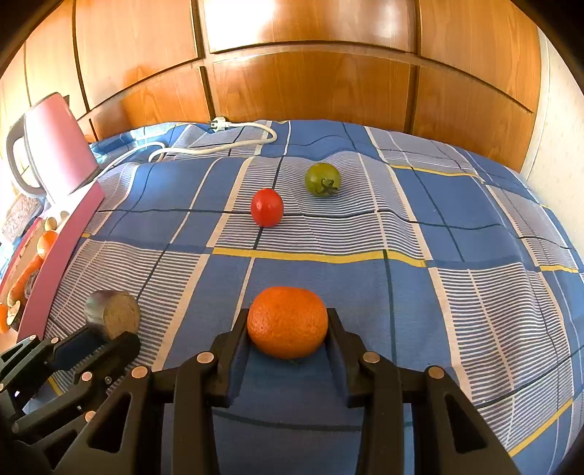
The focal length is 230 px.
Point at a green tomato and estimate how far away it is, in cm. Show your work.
Pixel: (323, 179)
Opposite edges: (304, 179), (341, 179)
Size in the image = 341 - 304 = 37 px
Physical size ≈ 3.2 cm
Distance = focal length × physical size / size in the image = 230 × 3.2 / 37 = 19.9 cm
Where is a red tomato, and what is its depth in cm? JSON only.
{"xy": [266, 208], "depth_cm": 16.3}
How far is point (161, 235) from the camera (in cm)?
17.9
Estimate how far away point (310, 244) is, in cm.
16.0
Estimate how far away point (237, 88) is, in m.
0.32
